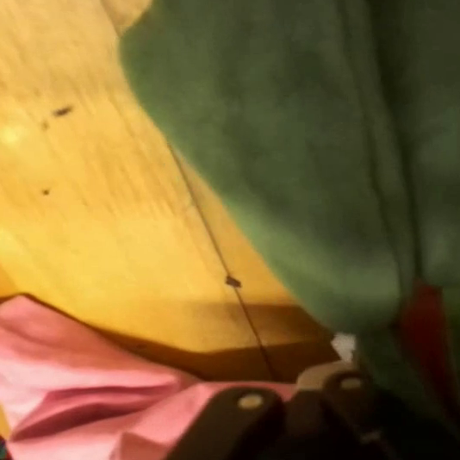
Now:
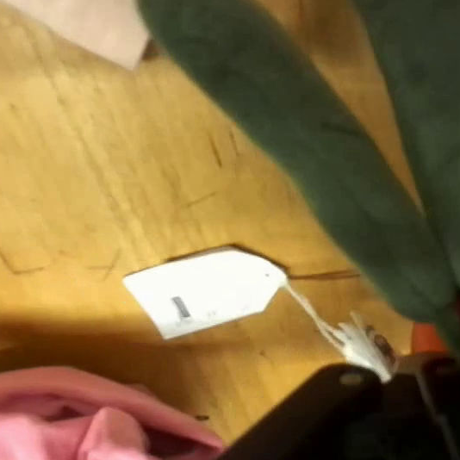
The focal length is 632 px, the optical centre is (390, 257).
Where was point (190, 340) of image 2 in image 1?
out of view
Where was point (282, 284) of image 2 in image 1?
out of view
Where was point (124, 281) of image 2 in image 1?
out of view
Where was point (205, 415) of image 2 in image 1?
out of view
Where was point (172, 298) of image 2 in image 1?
out of view
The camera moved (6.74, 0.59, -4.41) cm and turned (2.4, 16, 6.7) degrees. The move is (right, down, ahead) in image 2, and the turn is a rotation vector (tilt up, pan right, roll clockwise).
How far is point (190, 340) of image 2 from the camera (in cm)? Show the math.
In image 1: out of view, so can't triangulate
Depth by eye ≈ 24.4 cm
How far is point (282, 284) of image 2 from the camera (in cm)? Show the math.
In image 1: out of view, so can't triangulate
Depth by eye ≈ 23.3 cm
